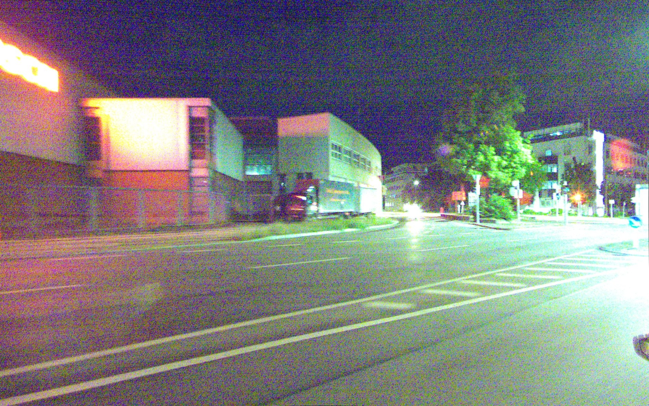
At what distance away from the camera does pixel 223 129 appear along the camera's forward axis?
31.3 meters

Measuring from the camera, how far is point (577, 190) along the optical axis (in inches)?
2611

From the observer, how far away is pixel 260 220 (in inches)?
1143

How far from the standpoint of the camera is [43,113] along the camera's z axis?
22505mm

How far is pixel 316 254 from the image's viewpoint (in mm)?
9720

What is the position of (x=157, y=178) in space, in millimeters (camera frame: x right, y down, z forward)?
(-13389, -2040, 26220)

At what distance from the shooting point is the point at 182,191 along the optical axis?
26.4 meters

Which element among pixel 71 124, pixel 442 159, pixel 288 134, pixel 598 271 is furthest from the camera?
pixel 288 134

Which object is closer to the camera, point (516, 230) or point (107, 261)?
point (107, 261)

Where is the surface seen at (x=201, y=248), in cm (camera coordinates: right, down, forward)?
(-397, 132, 1057)

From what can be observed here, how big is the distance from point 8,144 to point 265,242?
18.8 m

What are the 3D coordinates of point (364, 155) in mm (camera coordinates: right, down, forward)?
(5829, -7400, 51239)

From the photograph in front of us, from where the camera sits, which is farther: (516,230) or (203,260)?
(516,230)

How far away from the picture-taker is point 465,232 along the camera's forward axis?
17.8 meters

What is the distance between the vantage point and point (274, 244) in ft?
38.8

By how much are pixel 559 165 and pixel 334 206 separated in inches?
2597

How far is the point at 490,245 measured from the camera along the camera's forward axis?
40.2ft

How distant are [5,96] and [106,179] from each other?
7.73 metres

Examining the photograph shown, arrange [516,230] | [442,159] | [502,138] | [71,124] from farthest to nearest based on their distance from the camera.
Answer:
[442,159]
[502,138]
[71,124]
[516,230]

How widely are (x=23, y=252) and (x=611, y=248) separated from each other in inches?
705

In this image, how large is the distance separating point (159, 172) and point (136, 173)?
1.80 m

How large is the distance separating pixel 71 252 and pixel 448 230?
671 inches

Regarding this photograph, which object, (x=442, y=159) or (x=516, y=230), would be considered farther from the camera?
(x=442, y=159)
